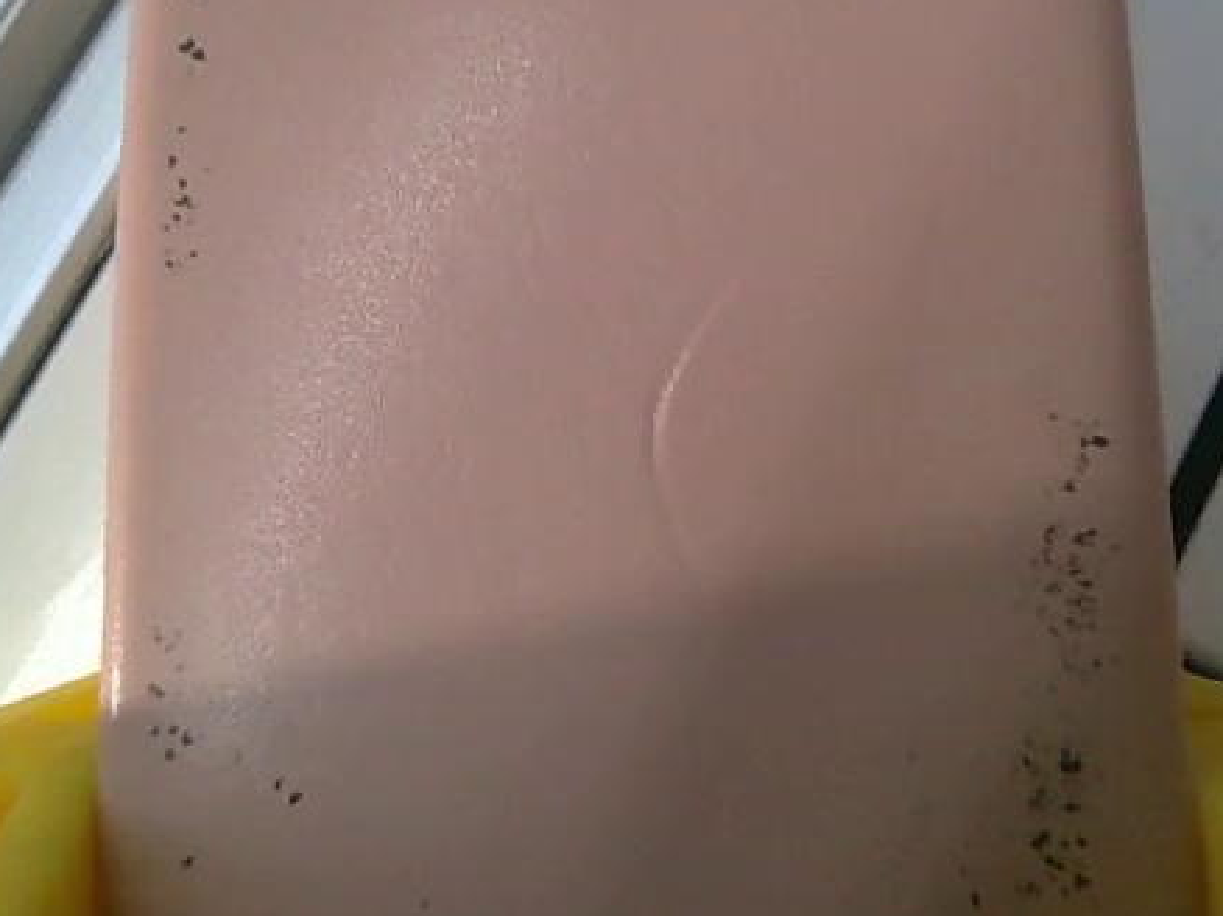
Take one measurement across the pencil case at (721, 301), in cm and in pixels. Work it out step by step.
True size ≈ 6.4 cm
Endpoints: (115, 301), (1149, 301)
Apparent size = 1149 - 115 = 1034 px
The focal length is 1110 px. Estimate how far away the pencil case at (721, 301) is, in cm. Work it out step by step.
Depth = focal length × true size / apparent size = 1110 × 6.4 / 1034 = 6.9 cm
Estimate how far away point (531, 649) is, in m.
0.064
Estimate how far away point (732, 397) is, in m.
0.066
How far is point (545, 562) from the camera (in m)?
0.064
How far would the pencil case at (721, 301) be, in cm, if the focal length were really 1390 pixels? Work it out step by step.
Depth = focal length × true size / apparent size = 1390 × 6.4 / 1034 = 8.6 cm
